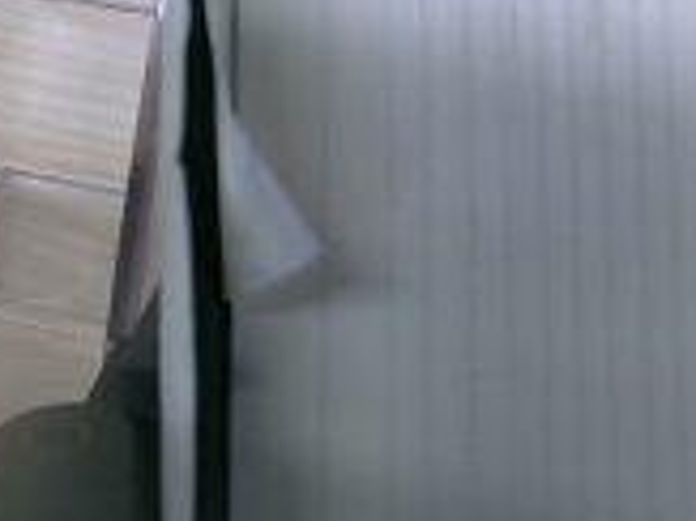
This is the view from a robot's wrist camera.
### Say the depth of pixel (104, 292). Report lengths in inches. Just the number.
11.1

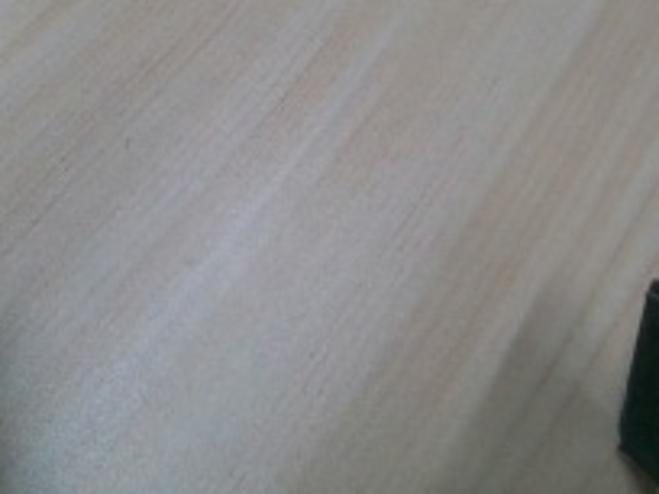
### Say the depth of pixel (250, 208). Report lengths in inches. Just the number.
4.5

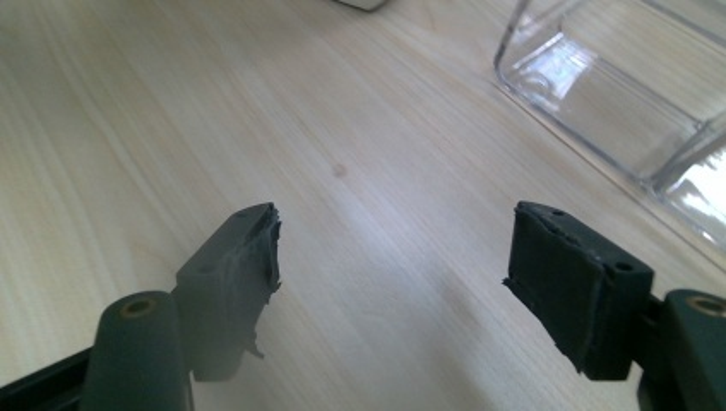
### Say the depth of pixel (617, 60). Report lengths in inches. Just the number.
7.0

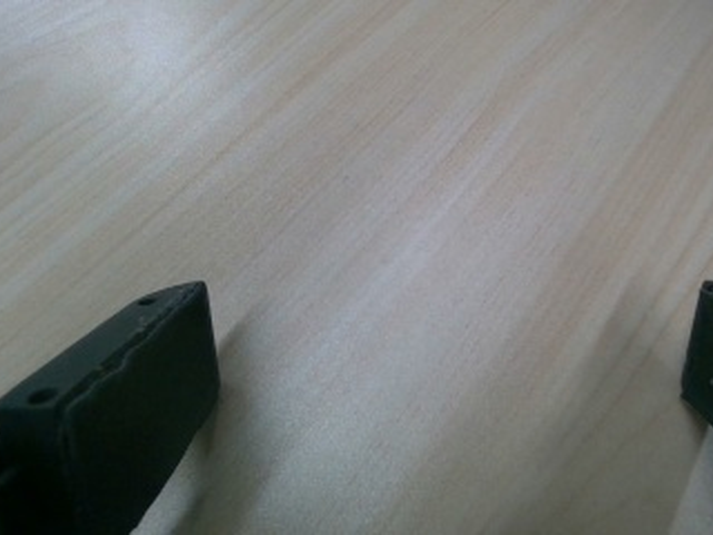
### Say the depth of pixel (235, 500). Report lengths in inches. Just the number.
3.7

